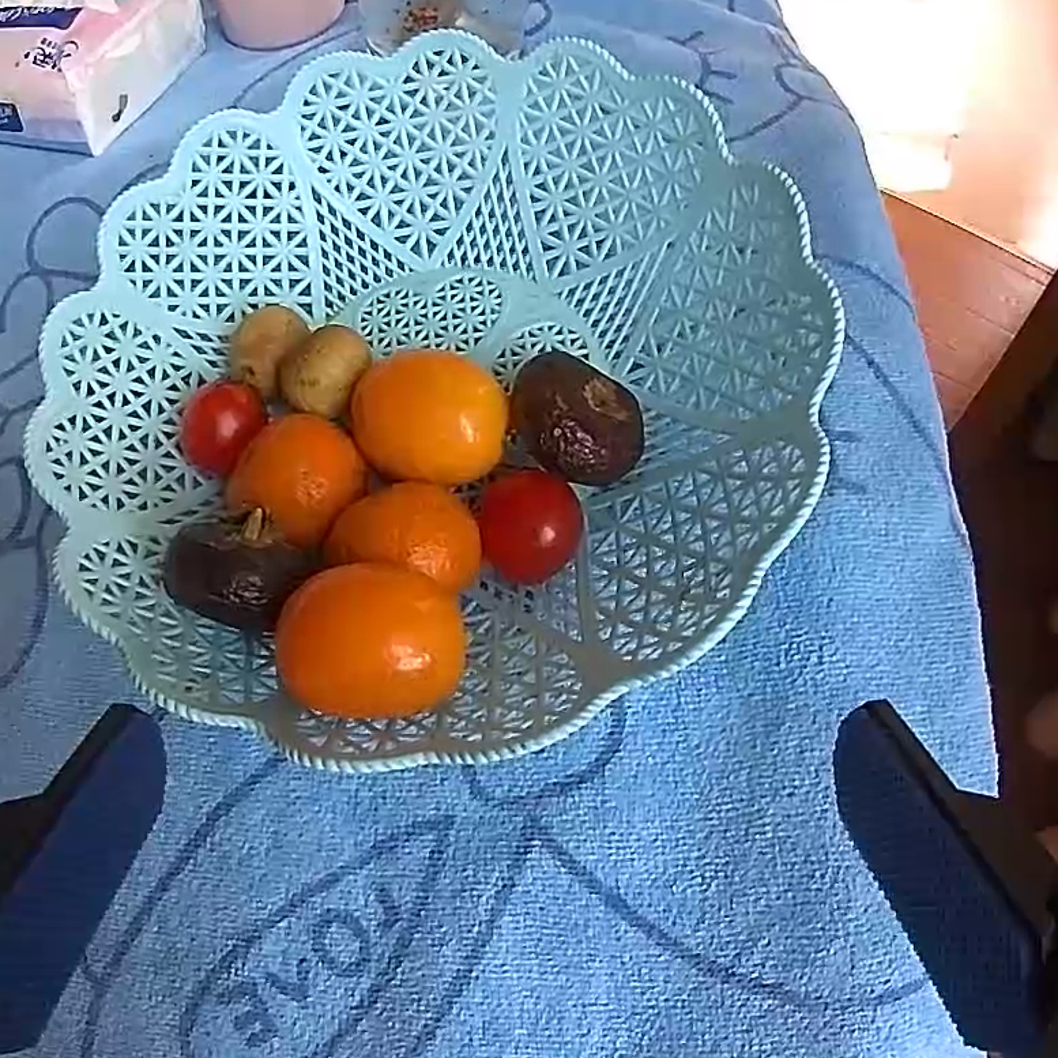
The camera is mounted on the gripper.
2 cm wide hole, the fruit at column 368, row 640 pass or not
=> nope
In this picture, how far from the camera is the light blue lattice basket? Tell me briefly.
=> That's 26.6 cm.
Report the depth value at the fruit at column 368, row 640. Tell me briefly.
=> Somewhere near 16.7 cm.
